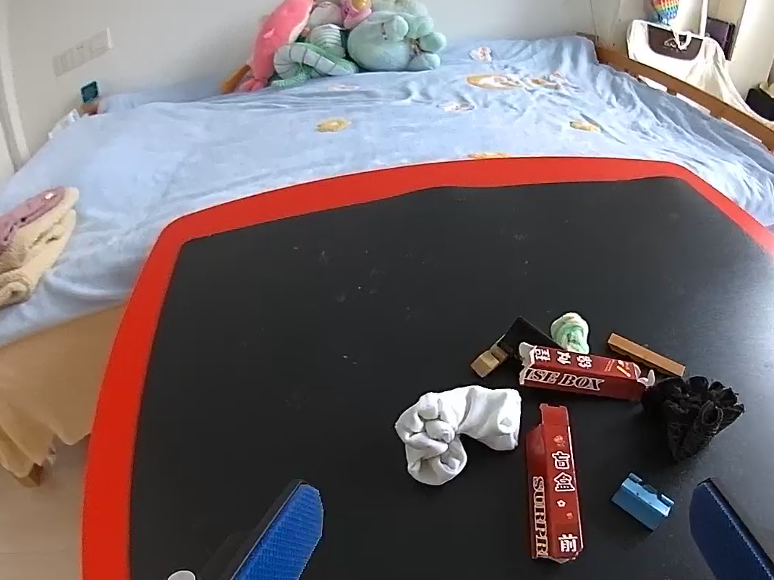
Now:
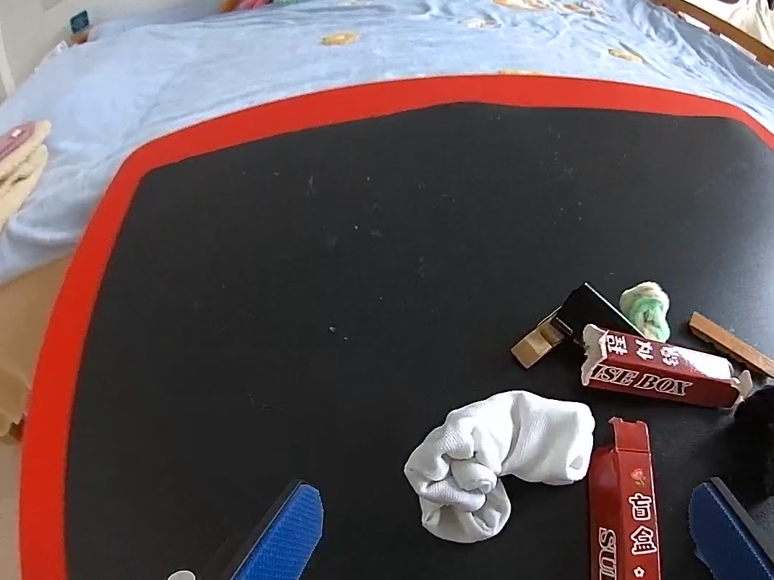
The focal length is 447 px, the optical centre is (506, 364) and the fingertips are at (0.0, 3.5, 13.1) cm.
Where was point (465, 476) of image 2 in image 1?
[433, 429]
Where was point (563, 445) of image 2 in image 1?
[496, 411]
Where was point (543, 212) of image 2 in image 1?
[499, 270]
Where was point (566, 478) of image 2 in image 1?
[502, 436]
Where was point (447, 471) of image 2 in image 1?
[422, 426]
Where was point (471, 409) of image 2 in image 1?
[438, 394]
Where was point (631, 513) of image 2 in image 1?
[554, 464]
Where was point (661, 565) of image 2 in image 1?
[580, 500]
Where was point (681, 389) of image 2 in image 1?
[595, 385]
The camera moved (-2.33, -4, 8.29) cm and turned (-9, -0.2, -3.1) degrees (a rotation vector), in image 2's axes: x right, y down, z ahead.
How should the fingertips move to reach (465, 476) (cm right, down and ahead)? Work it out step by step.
Same point in image 1: (433, 429)
Lens distortion: small
Corrected for the turn = (433, 429) rotated by (9, 0.2, 3.1) degrees = (434, 354)
Parallax in y = 354 - 476 = -122 px
Pixels from centre = 354 - 364 = -10 px
Depth = (focal length * move down - pixels from centre * move ahead) / parallax = (447 * (-4) - (-10) * 8.29) / (-122) = (-1788 - (-82.9)) / (-122) = -1705.1 / (-122) = 14.0 cm
Right of the camera = (x - centre x) * depth / focal length = (465 - 506) * 14.0 / 447 = -1.3 cm
Down from the camera = (y - centre y) * depth / focal length = (476 - 364) * 14.0 / 447 = 3.5 cm
Offset = (right, down, depth) - fingertips = (-1.3, 3.5, 14.0) - (0.0, 3.5, 13.1) = (-1.3, 0.0, 0.9) cm
Between the fingers? maybe
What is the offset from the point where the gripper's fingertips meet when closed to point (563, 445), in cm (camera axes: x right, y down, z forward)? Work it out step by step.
Same point in image 1: (496, 411)
Lens distortion: small
Corrected for the turn = (496, 411) rotated by (9, 0.2, 3.1) degrees = (497, 340)
Parallax in y = 340 - 445 = -105 px
Pixels from centre = 340 - 364 = -24 px
Depth = (focal length * move down - pixels from centre * move ahead) / parallax = (447 * (-4) - (-24) * 8.29) / (-105) = (-1788 - (-198.96)) / (-105) = -1589.04 / (-105) = 15.1 cm
Right of the camera = (x - centre x) * depth / focal length = (563 - 506) * 15.1 / 447 = 1.9 cm
Down from the camera = (y - centre y) * depth / focal length = (445 - 364) * 15.1 / 447 = 2.7 cm
Offset = (right, down, depth) - fingertips = (1.9, 2.7, 15.1) - (0.0, 3.5, 13.1) = (1.9, -0.8, 2.0) cm
Between the fingers? no
